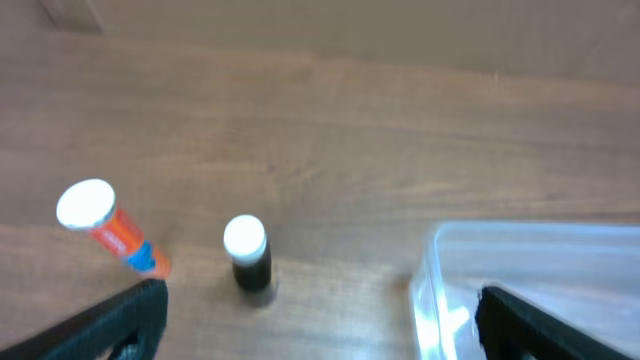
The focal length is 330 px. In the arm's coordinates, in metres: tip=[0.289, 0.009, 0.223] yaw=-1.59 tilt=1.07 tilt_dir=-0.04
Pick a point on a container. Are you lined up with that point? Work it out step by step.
Container: at (567, 265)
Spot straight below the gripper: below the picture
Offset right in the picture ≈ 0.259 m
Offset up in the picture ≈ 0.094 m
Picture right, in the arm's axes = (cos(yaw), sin(yaw)) = (cos(-1.59), sin(-1.59)) = (-0.019, -1.000)
Picture up, in the arm's axes = (-sin(yaw), cos(yaw)) = (1.000, -0.019)
Move = offset right × picture right + offset up × picture up = 0.259 × (-0.019, -1.000) + 0.094 × (1.000, -0.019) = (0.089, -0.261) m
Target = tip + move = (0.289, 0.009) + (0.089, -0.261) = (0.378, -0.252) m
Length of the move = √(0.089² + (-0.261)²) = 0.276 m
Lined up (within 0.02 m)? 0.276 ≥ 0.02, so no
